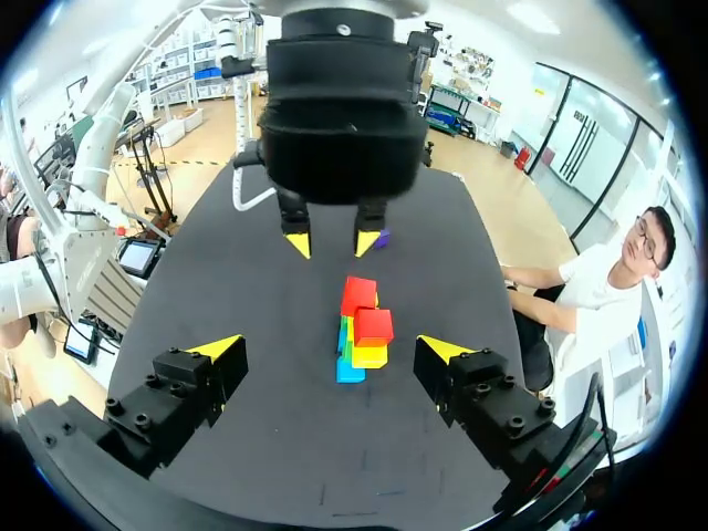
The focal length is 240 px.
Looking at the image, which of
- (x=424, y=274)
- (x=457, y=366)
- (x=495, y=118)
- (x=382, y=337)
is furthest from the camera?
(x=495, y=118)

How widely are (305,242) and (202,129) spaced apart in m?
3.085

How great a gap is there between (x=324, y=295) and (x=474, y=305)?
0.860 ft

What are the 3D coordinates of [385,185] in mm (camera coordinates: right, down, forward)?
(16, -25, 77)

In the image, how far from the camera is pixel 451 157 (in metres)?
2.447

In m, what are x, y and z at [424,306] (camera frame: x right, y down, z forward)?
(0.135, 0.078, 0.350)

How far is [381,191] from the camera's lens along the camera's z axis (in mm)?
79

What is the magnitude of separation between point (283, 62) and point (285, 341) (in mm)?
300

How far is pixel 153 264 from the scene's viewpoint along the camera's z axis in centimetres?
75.5

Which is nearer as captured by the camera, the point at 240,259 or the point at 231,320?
the point at 231,320

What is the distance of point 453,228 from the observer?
1.563 feet

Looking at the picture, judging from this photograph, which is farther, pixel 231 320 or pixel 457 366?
pixel 231 320

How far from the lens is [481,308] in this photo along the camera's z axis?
0.358 meters

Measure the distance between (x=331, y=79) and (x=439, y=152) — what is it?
116.81 inches

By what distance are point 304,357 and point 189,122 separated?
3.200 metres

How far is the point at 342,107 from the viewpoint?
0.079 m

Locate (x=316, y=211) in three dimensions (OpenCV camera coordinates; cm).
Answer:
(-4.4, -9.0, 45.3)

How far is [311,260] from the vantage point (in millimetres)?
381

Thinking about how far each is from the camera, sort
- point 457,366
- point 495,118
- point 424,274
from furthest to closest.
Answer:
point 495,118 > point 424,274 > point 457,366

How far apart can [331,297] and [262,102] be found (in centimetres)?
366.7

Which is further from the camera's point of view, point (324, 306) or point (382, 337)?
point (324, 306)

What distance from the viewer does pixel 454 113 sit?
2882 millimetres

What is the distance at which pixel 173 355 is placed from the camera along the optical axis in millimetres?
66
